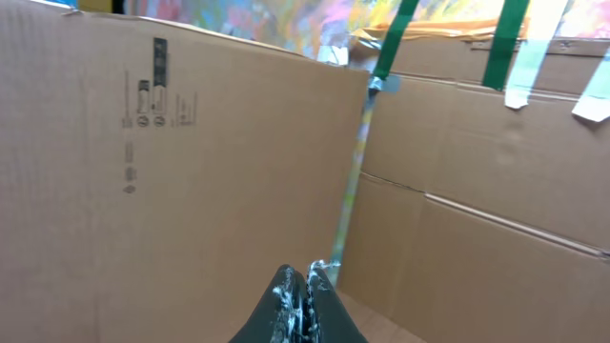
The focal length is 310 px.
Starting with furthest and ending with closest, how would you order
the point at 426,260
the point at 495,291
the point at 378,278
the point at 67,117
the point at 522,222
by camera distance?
the point at 378,278 > the point at 426,260 > the point at 495,291 > the point at 522,222 > the point at 67,117

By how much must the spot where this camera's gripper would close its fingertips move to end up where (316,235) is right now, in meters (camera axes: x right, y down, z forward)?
(0.032, 0.148, 0.786)

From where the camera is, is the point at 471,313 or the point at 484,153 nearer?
the point at 484,153

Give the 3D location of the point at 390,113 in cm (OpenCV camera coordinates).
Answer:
(24.2, -16.7, 88.7)

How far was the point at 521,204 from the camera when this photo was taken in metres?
0.734

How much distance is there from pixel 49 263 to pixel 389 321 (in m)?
0.923

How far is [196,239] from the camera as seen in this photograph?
562 millimetres

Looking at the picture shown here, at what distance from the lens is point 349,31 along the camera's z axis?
913mm

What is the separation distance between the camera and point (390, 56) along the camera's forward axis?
0.856 meters

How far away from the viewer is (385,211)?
0.951m

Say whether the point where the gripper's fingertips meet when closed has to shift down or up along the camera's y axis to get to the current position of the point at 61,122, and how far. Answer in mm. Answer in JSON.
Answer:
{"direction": "up", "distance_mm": 92}

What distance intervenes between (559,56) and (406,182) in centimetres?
44.4

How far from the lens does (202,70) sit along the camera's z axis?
0.478 metres

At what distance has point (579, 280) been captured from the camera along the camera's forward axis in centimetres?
69.3

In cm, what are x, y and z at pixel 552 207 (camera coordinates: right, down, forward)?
(56.4, 8.1, 70.1)

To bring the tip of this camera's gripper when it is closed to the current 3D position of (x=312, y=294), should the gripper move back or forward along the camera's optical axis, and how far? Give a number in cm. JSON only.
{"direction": "back", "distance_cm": 2.0}

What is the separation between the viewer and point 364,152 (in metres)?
0.963

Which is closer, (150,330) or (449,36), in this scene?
(150,330)

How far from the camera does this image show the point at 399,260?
0.950 metres

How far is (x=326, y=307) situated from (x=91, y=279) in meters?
0.498

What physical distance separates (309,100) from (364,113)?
306 mm

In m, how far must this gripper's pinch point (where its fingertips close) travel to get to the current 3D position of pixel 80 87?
0.403

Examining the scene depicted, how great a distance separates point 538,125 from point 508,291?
1.373ft

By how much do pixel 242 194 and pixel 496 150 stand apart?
611 mm

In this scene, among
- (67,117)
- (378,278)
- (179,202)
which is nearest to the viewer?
(67,117)

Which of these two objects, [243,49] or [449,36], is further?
[449,36]

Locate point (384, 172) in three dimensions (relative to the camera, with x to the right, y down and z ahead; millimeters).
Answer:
(236, 3, 929)
